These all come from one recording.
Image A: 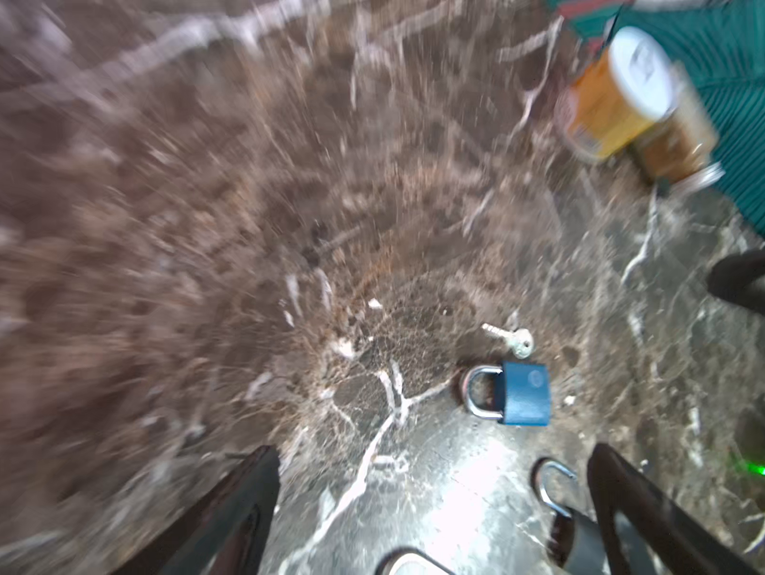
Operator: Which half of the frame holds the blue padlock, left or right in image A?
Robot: right
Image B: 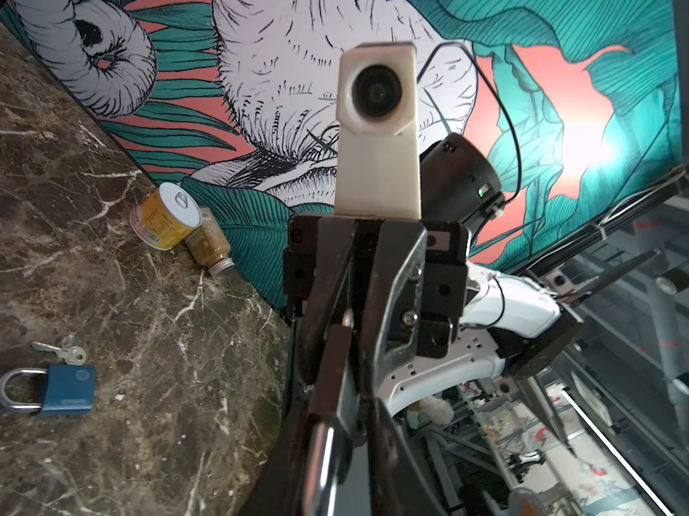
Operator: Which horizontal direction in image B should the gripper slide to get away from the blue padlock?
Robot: right
